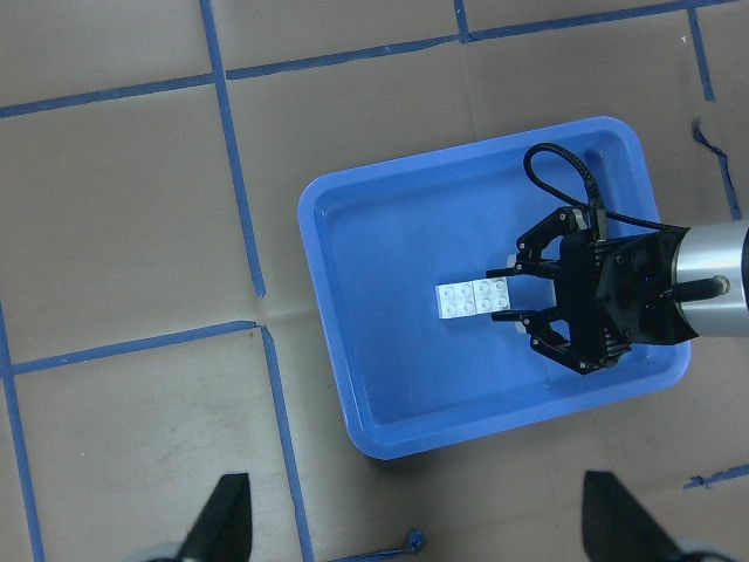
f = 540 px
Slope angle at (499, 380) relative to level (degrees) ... 0°
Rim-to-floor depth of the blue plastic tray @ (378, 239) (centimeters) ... 3.1 centimeters
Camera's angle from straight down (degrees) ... 4°
